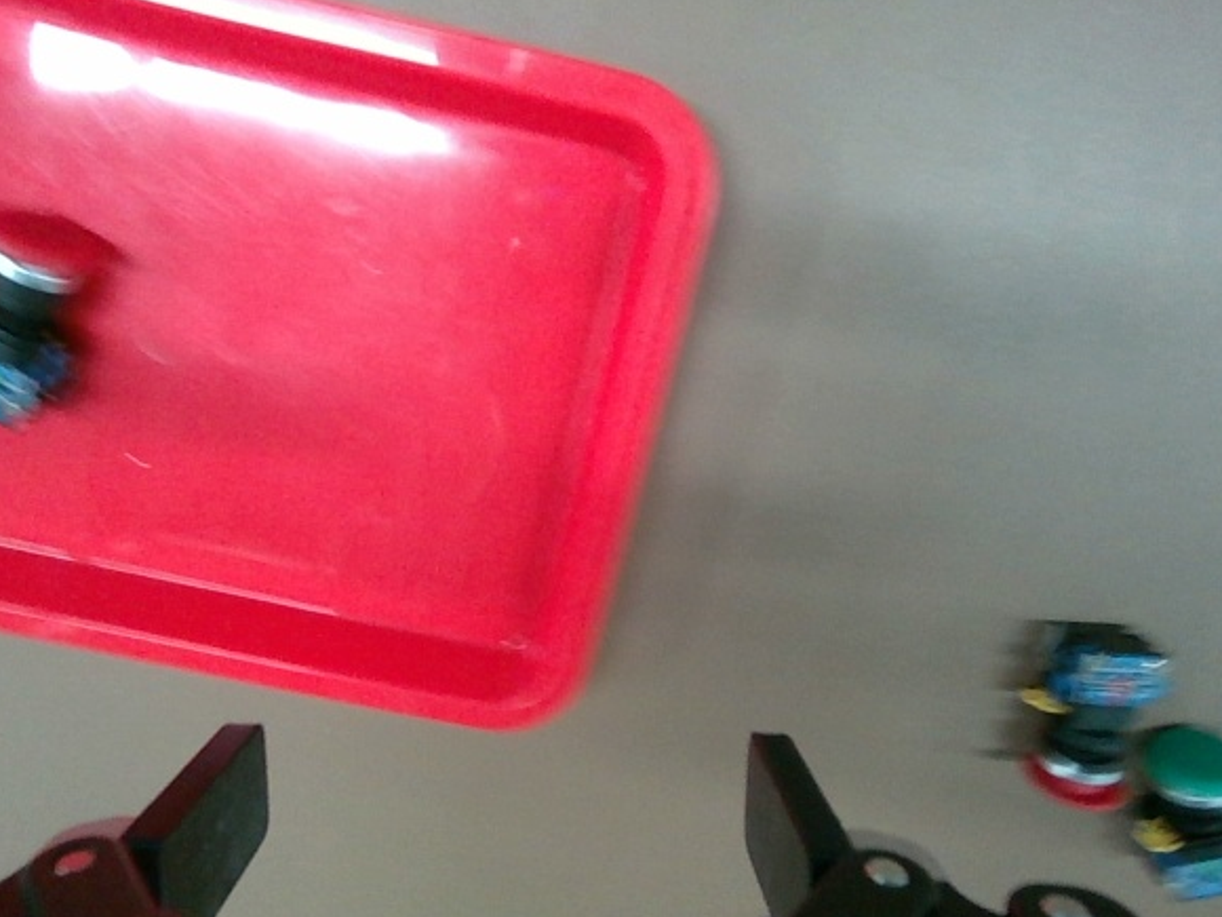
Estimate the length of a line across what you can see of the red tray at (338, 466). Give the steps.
Actual span ≈ 26.3 cm
Edge pixels: (179, 664), (313, 1)
Span in pixels = √((313 - 179)² + (664 - 1)²) = 676 px
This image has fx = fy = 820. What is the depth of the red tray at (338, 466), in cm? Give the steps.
Distance from the camera = focal length · actual span / span in pixels = 820 · 26.3 / 676 = 31.9 cm
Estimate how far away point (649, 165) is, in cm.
28.6
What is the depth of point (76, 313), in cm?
32.5
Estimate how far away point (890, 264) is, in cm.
31.2
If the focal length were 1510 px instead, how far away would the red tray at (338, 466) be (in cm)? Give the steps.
Distance from the camera = focal length · actual span / span in pixels = 1510 · 26.3 / 676 = 58.7 cm
